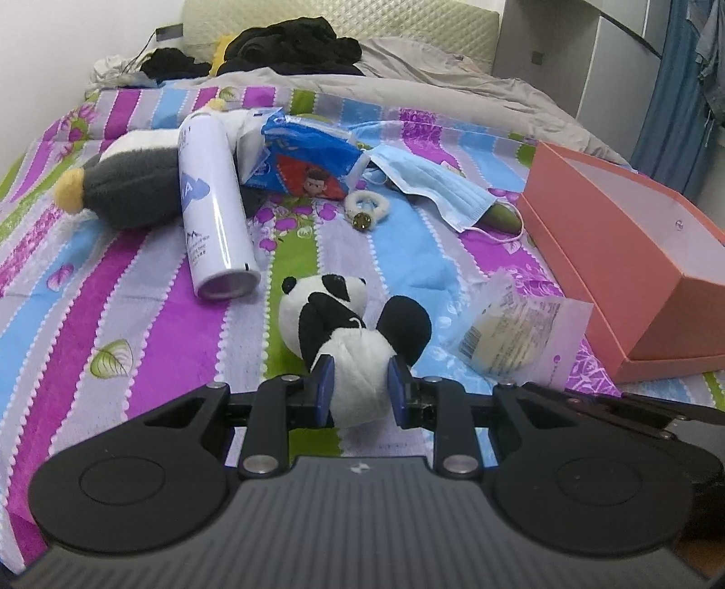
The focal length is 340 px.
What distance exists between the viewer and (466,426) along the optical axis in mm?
75

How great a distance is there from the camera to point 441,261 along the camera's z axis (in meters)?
0.336

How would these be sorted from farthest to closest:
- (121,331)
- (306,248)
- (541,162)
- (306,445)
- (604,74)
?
(604,74), (541,162), (306,248), (121,331), (306,445)

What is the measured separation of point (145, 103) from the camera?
552mm

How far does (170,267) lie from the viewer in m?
0.304

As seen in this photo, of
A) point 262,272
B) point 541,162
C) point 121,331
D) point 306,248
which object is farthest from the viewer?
point 541,162

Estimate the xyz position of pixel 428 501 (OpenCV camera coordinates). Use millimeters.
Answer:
(12, 38, 50)

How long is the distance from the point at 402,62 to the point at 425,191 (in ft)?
2.602

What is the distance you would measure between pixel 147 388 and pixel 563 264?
41.3cm

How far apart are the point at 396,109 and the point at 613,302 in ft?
1.841

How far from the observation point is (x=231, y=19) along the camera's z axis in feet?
4.338

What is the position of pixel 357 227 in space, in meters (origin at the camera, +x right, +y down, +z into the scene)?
(-0.005, -0.064, 0.378)

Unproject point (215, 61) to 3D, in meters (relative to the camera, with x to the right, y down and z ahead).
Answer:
(-0.740, -1.130, 1.331)

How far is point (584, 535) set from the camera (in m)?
0.034

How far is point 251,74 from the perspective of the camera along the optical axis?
64.0cm

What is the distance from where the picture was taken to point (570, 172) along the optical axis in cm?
32.0

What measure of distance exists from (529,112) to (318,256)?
0.878 m

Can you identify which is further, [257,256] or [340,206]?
[340,206]

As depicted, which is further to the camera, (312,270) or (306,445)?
(312,270)

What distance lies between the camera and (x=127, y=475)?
0.047 metres

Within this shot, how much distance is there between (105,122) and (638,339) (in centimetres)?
94.7

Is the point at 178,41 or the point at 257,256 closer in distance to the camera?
the point at 257,256

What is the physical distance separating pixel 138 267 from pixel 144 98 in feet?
1.753
